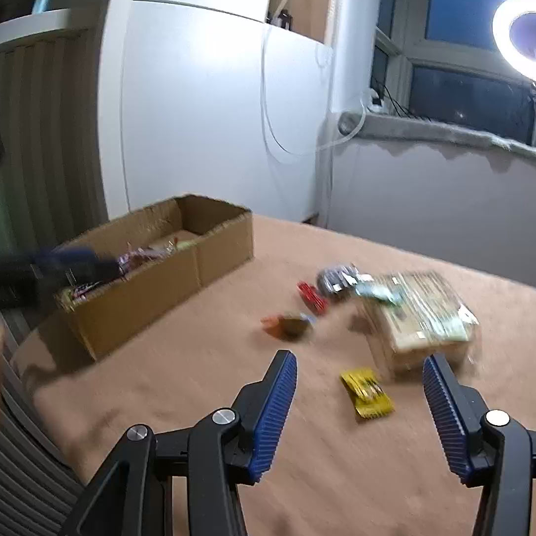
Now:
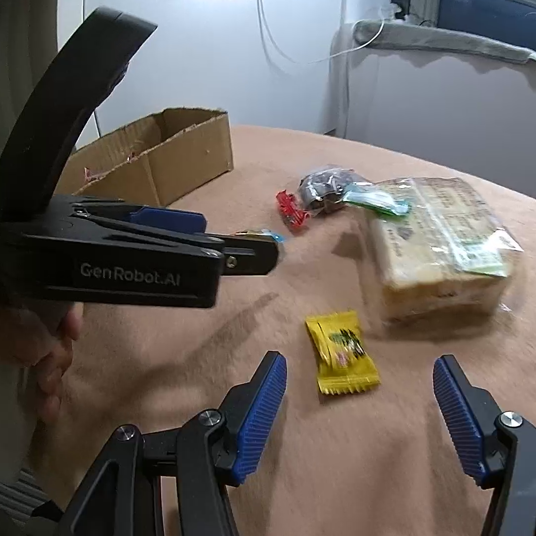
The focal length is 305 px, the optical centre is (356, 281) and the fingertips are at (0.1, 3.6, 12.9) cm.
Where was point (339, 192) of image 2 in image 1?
[350, 287]
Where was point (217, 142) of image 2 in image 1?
[244, 235]
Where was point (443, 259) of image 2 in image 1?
[427, 332]
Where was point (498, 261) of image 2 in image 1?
[462, 331]
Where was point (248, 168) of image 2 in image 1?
[267, 259]
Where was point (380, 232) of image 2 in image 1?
[383, 315]
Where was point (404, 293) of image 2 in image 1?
[403, 355]
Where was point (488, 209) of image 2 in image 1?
[455, 294]
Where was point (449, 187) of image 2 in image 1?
[427, 279]
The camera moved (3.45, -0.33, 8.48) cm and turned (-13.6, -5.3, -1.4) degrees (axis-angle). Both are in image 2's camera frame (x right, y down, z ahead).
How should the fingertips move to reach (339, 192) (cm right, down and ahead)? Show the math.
Same point in image 1: (350, 287)
Lens distortion: small
Without the rotation = (350, 287) rotated by (13.6, 5.3, 1.4) degrees = (379, 214)
Disparity in x = 379 - 339 = 40 px
Pixels from centre = 379 - 356 = 23 px
Depth = (focal length × move right - pixels from centre × move ahead) / disparity = (305 × 3.45 - 23 × 8.48) / 40 = (1052.25 - 195.04) / 40 = 857.21 / 40 = 21.4 cm
Right of the camera ≈ -1.3 cm
Down from the camera ≈ -6.4 cm
From the fingertips = (right, down, depth) - fingertips = (-1.3, -6.4, 21.4) - (0.1, 3.6, 12.9) = (-1.4, -10.0, 8.5) cm
Between the fingers? no
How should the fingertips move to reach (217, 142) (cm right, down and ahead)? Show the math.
Same point in image 1: (244, 235)
Lens distortion: too large to triangulate
Estimated depth ≈ 25.6 cm
Right of the camera ≈ -13.8 cm
Down from the camera ≈ -13.8 cm
From the fingertips = (right, down, depth) - fingertips = (-13.8, -13.8, 25.6) - (0.1, 3.6, 12.9) = (-13.9, -17.4, 12.7) cm
Between the fingers? no
